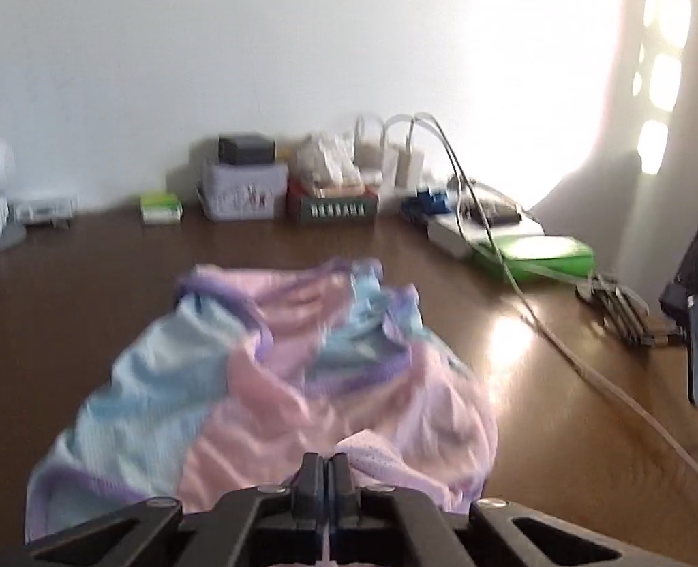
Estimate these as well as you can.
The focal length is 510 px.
Relative to the camera, the surface at (457, 180) is deeper than the surface at (66, 275) by 285 mm.
The estimated depth of the surface at (530, 85) from the camera is 774 mm.
The nearer to the camera, of the surface at (302, 251) and the surface at (542, 58), is the surface at (302, 251).
